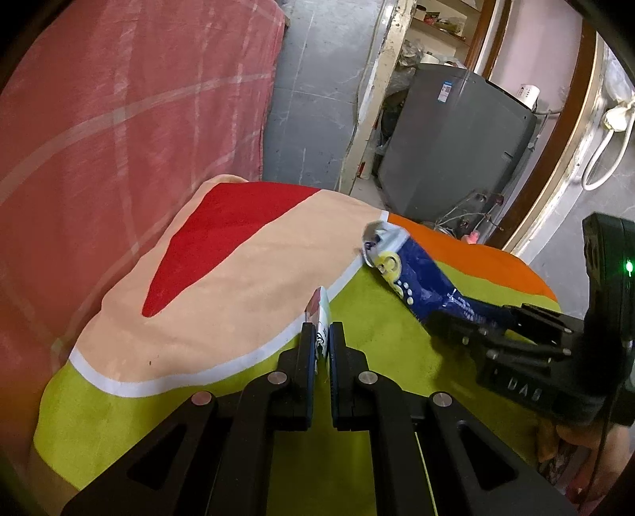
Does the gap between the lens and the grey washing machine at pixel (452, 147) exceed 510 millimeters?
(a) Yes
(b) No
(a) Yes
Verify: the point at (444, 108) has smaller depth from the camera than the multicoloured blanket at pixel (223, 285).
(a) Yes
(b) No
(b) No
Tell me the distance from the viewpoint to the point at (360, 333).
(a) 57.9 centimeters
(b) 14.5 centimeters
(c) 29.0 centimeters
(b) 14.5 centimeters
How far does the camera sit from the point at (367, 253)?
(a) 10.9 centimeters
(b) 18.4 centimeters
(b) 18.4 centimeters
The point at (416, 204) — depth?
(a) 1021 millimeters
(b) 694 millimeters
(a) 1021 millimeters
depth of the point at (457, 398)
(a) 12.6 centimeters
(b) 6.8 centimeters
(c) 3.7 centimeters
(a) 12.6 centimeters
